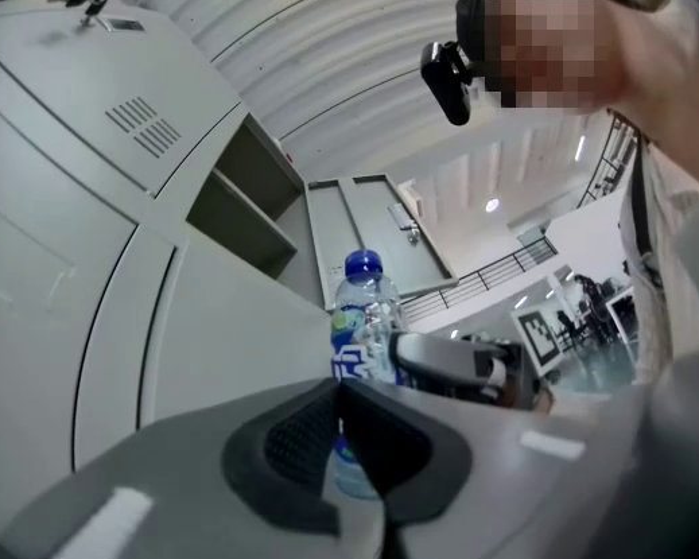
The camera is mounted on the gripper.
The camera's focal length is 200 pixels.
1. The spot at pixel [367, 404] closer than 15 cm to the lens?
Yes.
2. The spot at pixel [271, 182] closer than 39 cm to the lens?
No.
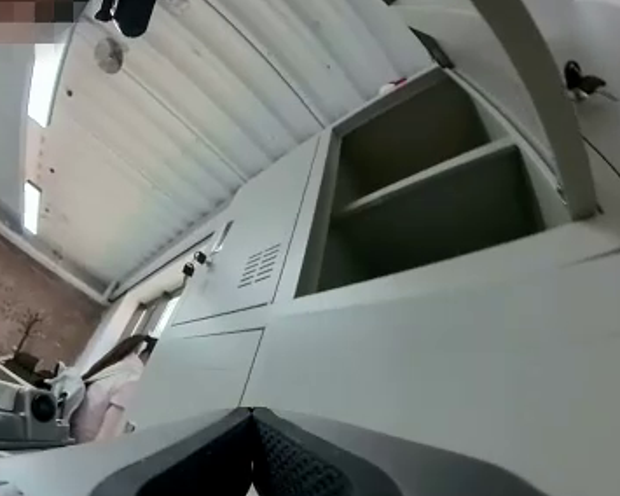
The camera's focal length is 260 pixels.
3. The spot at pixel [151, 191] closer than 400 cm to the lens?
Yes.
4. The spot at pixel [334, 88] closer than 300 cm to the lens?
Yes.
